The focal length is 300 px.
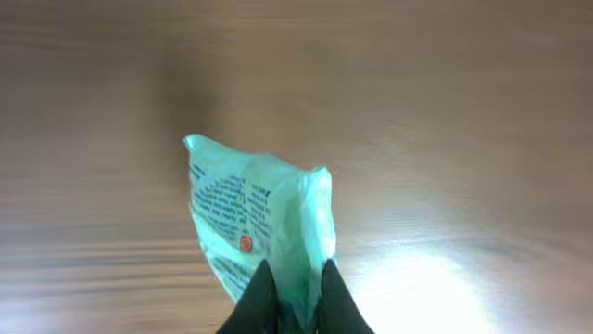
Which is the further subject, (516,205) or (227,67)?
(516,205)

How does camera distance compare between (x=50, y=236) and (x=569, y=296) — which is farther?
(x=569, y=296)

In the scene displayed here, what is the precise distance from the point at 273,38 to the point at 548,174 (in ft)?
0.764

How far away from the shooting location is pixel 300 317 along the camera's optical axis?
0.078m

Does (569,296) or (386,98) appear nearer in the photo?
(386,98)

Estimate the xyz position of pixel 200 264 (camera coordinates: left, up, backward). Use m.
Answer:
(0.068, -0.072, -0.219)

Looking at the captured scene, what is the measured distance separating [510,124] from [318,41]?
0.518 feet

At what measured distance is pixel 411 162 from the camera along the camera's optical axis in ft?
0.729

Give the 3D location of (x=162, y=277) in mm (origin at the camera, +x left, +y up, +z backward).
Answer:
(96, -82, -219)

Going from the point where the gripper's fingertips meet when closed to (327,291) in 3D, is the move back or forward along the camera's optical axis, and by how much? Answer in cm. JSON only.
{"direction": "back", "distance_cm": 2.3}

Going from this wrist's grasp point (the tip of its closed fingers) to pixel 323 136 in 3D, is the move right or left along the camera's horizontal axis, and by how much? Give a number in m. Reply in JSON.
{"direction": "right", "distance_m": 0.022}

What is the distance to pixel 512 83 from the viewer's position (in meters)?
0.223

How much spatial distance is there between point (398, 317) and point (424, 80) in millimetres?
181

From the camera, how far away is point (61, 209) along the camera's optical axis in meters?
0.210

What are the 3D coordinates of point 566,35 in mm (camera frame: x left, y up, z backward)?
(-203, 97, -222)

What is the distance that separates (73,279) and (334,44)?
252mm

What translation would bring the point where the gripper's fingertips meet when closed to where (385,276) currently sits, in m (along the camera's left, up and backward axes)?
(-0.070, -0.049, -0.133)

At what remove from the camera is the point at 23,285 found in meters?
0.213

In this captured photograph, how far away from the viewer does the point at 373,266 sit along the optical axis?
0.745 feet

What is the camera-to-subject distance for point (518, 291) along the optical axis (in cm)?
23.7

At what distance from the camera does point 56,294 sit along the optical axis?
215mm

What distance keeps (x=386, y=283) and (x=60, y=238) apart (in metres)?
0.241

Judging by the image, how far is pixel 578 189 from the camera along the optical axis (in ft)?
0.763

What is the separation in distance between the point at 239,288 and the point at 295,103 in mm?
138

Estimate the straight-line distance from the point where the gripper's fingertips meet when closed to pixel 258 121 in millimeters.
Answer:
138
